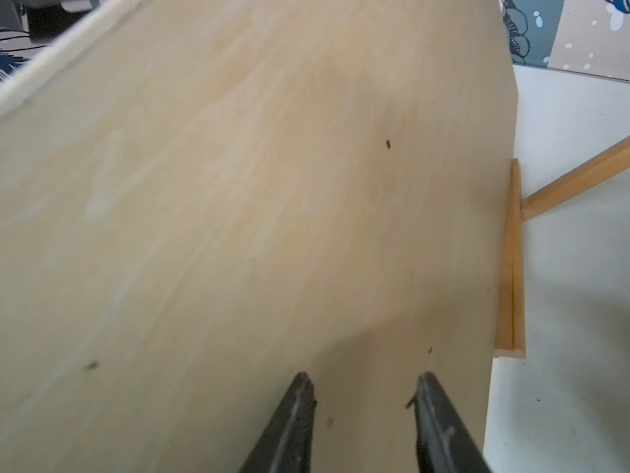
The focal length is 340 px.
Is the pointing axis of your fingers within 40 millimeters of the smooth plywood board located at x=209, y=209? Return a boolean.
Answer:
False
